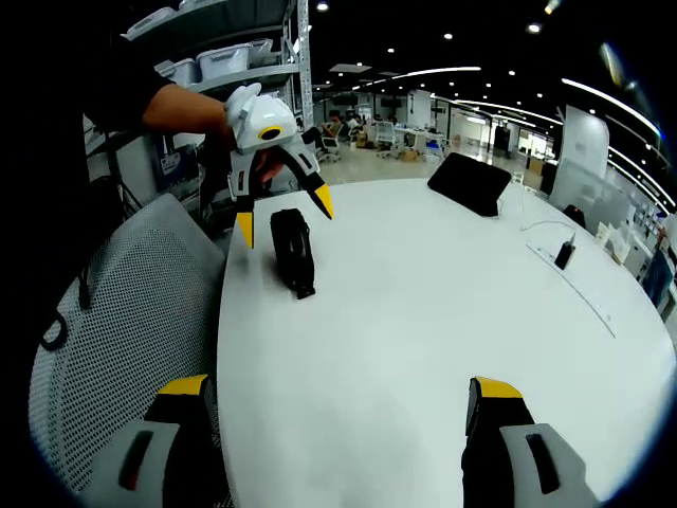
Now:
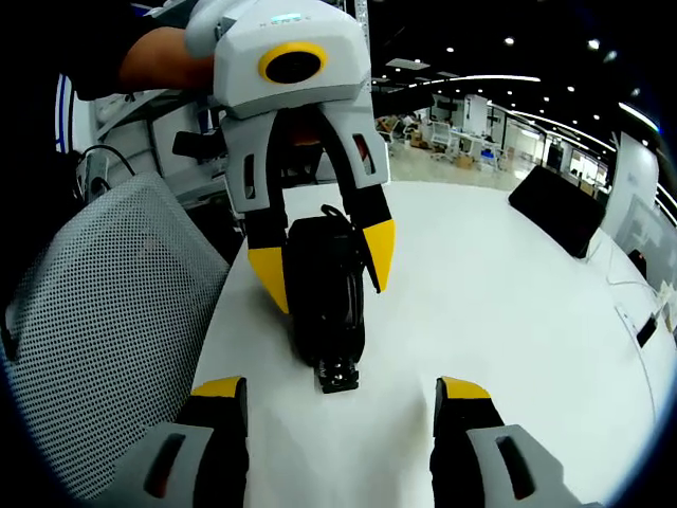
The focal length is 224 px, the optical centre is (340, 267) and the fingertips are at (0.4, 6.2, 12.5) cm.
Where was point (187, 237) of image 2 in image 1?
[198, 239]
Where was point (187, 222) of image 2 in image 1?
[197, 228]
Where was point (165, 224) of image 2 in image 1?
[183, 231]
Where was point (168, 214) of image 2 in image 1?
[184, 223]
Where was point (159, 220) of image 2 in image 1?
[178, 228]
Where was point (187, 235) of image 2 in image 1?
[198, 237]
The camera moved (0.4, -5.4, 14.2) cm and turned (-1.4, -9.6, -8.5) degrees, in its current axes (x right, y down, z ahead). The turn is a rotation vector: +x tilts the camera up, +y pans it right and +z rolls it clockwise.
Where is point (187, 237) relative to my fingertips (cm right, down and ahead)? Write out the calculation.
Match in image 1: (198, 239)
Lens distortion: noticeable, but triangulation still works here
Without the rotation = (198, 239) rotated by (1.4, 9.6, 8.5) degrees = (251, 220)
Parallax in x = 251 - 187 = 64 px
Pixels from centre = 251 - 340 = -89 px
Depth = (focal length * move right - pixels from centre * move ahead) / parallax = (224 * 0.4 - (-89) * 14.2) / 64 = (89.6 - (-1263.8)) / 64 = 1353.4 / 64 = 21.1 cm
Right of the camera ≈ -17.4 cm
Down from the camera ≈ -3.5 cm
Offset = (right, down, depth) - fingertips = (-17.4, -3.5, 21.1) - (0.4, 6.2, 12.5) = (-17.8, -9.7, 8.6) cm
Between the fingers? no
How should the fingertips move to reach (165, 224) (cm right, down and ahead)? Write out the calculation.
Match in image 1: (183, 231)
Lens distortion: too large to triangulate
Estimated depth ≈ 18.9 cm
Right of the camera ≈ -19.4 cm
Down from the camera ≈ -4.8 cm
Offset = (right, down, depth) - fingertips = (-19.4, -4.8, 18.9) - (0.4, 6.2, 12.5) = (-19.8, -11.0, 6.4) cm
Between the fingers? no
